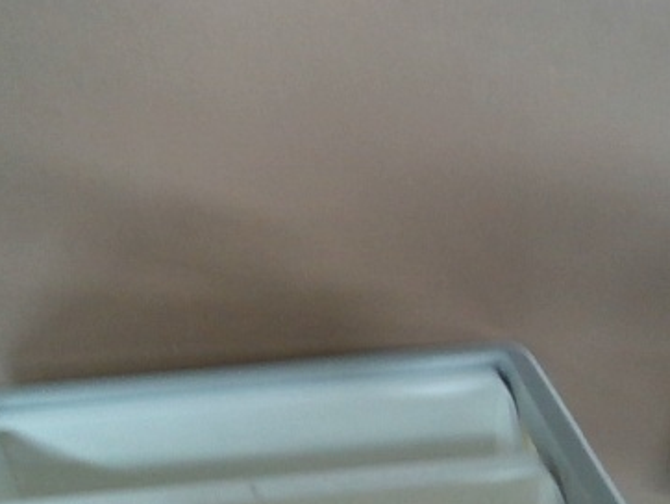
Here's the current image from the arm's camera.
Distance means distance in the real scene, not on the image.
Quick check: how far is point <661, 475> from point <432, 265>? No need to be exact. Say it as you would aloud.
Nineteen centimetres
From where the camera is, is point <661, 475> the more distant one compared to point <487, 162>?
Yes
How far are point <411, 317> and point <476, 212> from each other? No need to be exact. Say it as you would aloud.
Six centimetres
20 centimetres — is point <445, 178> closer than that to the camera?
No
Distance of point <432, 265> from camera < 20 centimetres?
No
